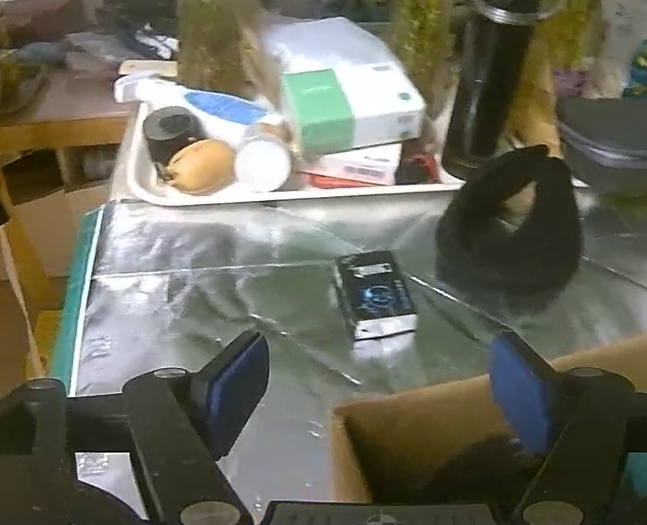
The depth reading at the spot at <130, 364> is 16.7 in.
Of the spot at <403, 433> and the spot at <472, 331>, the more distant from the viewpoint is the spot at <472, 331>.
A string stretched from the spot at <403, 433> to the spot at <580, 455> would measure 6.7 in.
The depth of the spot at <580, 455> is 2.8 in.
